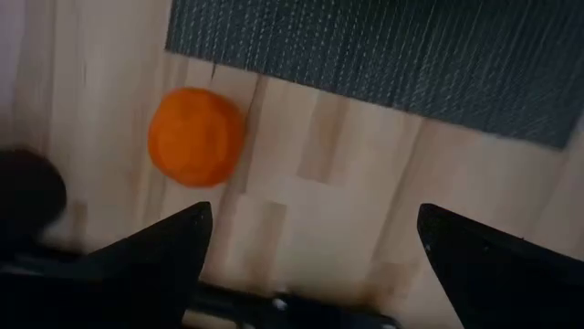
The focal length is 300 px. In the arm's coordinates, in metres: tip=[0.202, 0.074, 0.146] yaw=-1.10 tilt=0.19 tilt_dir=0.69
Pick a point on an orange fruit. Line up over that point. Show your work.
Orange fruit: pixel (197, 137)
Where the gripper would land: (313, 161)
Gap right in the image ≈ -0.079 m
Gap up in the image ≈ 0.026 m
Image right, in the arm's axes = (cos(yaw), sin(yaw)) = (cos(-1.10), sin(-1.10)) = (0.454, -0.891)
Image up, in the arm's axes = (-sin(yaw), cos(yaw)) = (0.891, 0.454)
Move = gap right × image right + gap up × image up = -0.079 × (0.454, -0.891) + 0.026 × (0.891, 0.454) = (-0.013, 0.082) m
Target = tip + move = (0.202, 0.074) + (-0.013, 0.082) = (0.189, 0.156) m
Distance to move = √((-0.013)² + 0.082²) = 0.083 m
Already lined up (within 0.02 m)? 0.083 ≥ 0.02, so no
